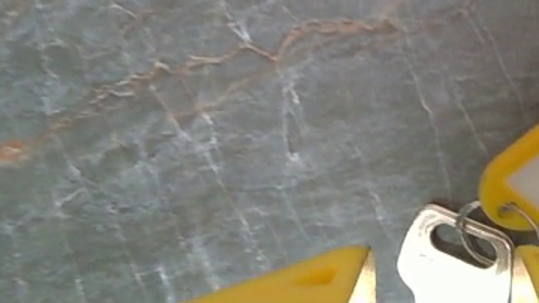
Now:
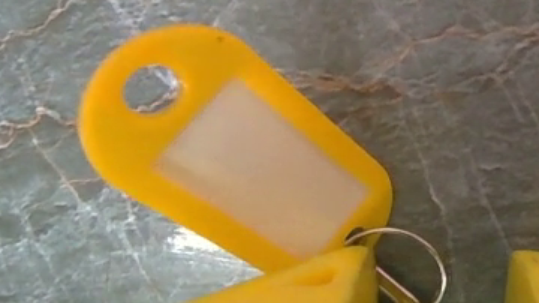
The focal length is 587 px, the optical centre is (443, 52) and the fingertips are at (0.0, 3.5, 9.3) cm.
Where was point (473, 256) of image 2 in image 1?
[454, 149]
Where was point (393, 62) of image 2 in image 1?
[392, 7]
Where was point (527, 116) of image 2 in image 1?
[486, 37]
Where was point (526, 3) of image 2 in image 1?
out of view
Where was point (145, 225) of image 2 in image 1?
[223, 145]
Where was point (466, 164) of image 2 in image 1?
[445, 77]
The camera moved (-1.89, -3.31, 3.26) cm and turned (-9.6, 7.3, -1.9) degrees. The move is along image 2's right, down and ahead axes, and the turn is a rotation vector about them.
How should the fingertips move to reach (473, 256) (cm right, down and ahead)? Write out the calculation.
Same point in image 1: (454, 149)
Lens distortion: small
Corrected for the turn = (454, 149) rotated by (9.6, -7.3, 1.9) degrees = (378, 49)
Shift in y = 49 - 256 = -207 px
Pixels from centre = 49 - 52 = -3 px
Depth = (focal length × move down - pixels from centre × move ahead) / shift = (587 × (-3.31) - (-3) × 3.26) / (-207) = (-1942.97 - (-9.78)) / (-207) = -1933.19 / (-207) = 9.3 cm
Right of the camera = (x - centre x) × depth / focal length = (473 - 443) × 9.3 / 587 = 0.5 cm
Down from the camera = (y - centre y) × depth / focal length = (256 - 52) × 9.3 / 587 = 3.2 cm
Offset = (right, down, depth) - fingertips = (0.5, 3.2, 9.3) - (0.0, 3.5, 9.3) = (0.5, -0.3, 0.0) cm
Between the fingers? yes
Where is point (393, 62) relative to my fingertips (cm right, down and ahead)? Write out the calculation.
Same point in image 1: (392, 7)
Lens distortion: small
Corrected for the turn = (392, 7) rotated by (9.6, -7.3, 1.9) degrees = (316, -99)
Shift in y = -99 - 62 = -161 px
Pixels from centre = -99 - 52 = -151 px
Depth = (focal length × move down - pixels from centre × move ahead) / shift = (587 × (-3.31) - (-151) × 3.26) / (-161) = (-1942.97 - (-492.26)) / (-161) = -1450.71 / (-161) = 9.0 cm
Right of the camera = (x - centre x) × depth / focal length = (393 - 443) × 9.0 / 587 = -0.8 cm
Down from the camera = (y - centre y) × depth / focal length = (62 - 52) × 9.0 / 587 = 0.2 cm
Offset = (right, down, depth) - fingertips = (-0.8, 0.2, 9.0) - (0.0, 3.5, 9.3) = (-0.8, -3.3, -0.3) cm
Between the fingers? no
